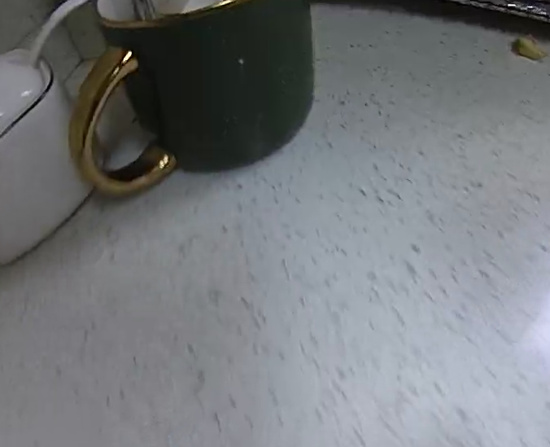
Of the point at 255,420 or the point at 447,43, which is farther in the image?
the point at 447,43

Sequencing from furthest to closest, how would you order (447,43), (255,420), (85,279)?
(447,43) > (85,279) > (255,420)

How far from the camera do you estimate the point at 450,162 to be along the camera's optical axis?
8.40 inches

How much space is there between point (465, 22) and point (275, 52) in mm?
160

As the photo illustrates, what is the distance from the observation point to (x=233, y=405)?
0.17 m

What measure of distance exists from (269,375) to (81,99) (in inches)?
5.04

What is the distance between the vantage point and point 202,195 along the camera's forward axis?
0.22 m

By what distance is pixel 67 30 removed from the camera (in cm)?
29.7

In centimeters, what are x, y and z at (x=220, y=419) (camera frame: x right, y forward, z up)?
(-2.1, 16.3, -6.6)

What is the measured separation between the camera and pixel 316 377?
16.6cm

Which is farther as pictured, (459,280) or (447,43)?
(447,43)

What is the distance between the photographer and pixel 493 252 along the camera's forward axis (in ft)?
0.60

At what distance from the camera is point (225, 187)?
0.729 ft

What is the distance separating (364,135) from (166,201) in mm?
94

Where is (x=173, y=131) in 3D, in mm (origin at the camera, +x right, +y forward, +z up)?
(-42, 201, 38)

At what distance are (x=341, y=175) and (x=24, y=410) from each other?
167 mm

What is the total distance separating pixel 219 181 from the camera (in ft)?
0.74

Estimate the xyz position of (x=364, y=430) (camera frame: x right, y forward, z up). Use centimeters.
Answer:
(2.8, 15.2, -6.8)

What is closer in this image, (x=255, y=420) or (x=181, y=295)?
(x=255, y=420)

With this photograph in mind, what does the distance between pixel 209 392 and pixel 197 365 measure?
0.01 meters

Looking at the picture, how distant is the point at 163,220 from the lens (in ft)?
0.71

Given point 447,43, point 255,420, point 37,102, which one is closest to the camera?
point 255,420

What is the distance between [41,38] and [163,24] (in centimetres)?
7.2
